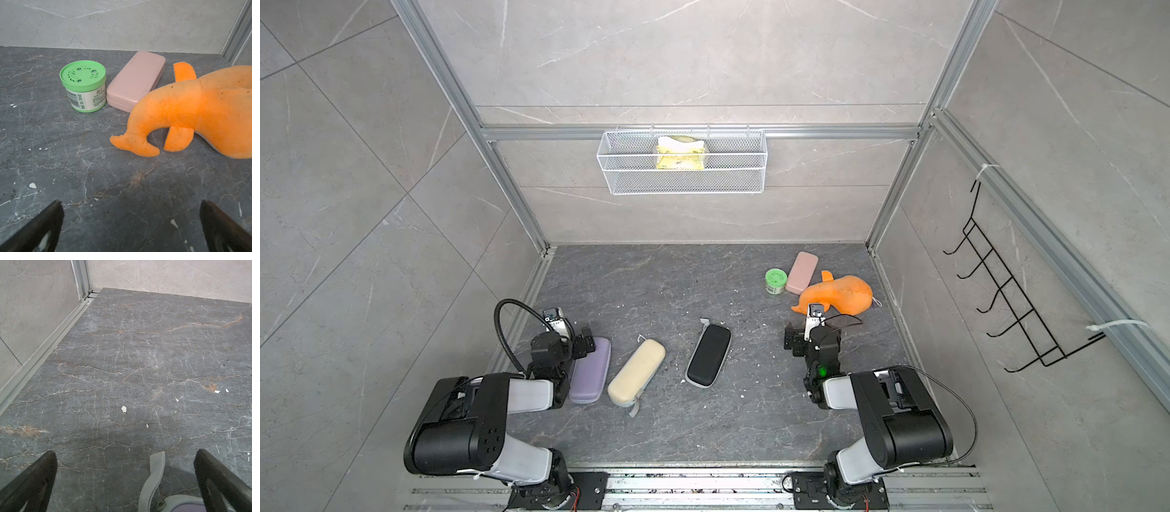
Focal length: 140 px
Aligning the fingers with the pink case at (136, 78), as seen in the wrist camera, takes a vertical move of 47 mm up.
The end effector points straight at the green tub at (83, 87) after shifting 73 mm left and 45 mm up.
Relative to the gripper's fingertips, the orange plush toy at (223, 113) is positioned 101 mm right, 28 mm up and 89 mm forward.
